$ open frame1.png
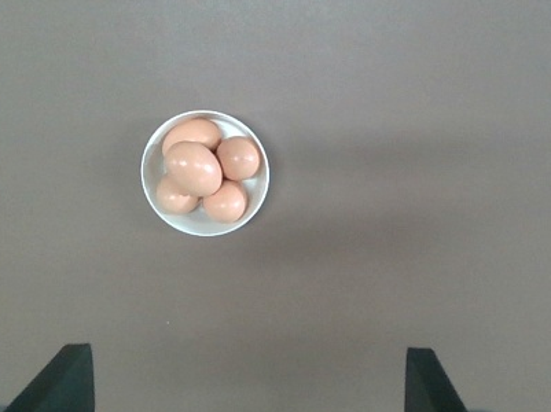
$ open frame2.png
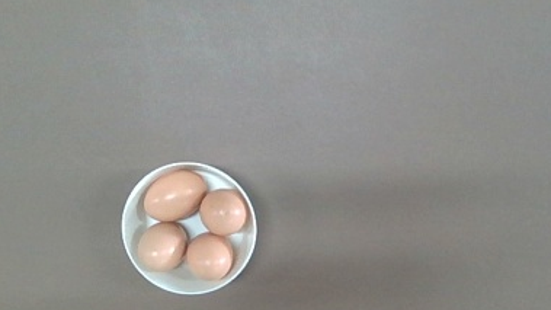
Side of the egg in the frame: left.
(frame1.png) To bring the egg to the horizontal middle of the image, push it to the right.
